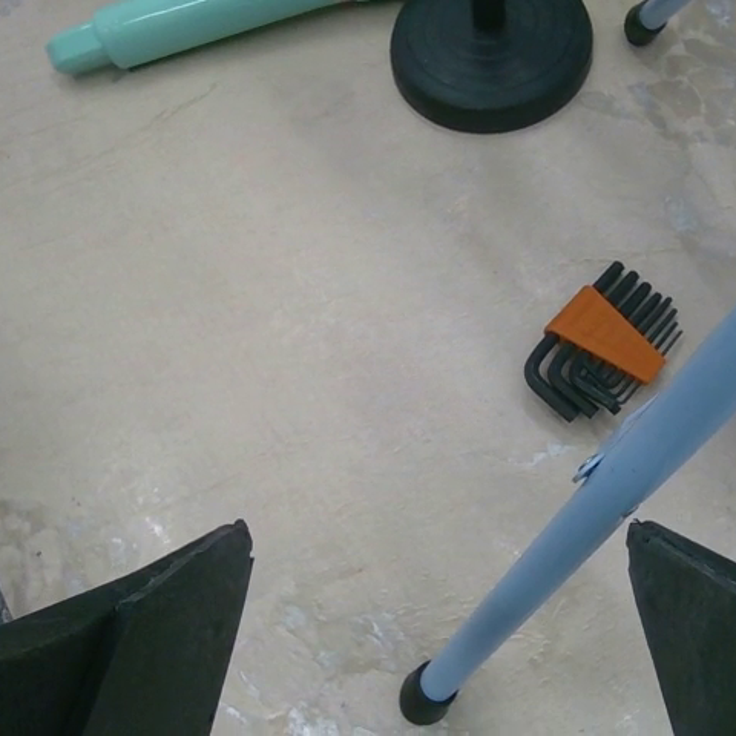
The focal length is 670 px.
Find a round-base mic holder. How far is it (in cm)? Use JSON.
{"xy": [488, 54], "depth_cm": 34.4}
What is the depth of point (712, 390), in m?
0.122
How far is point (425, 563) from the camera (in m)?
0.280
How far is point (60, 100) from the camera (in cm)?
38.6
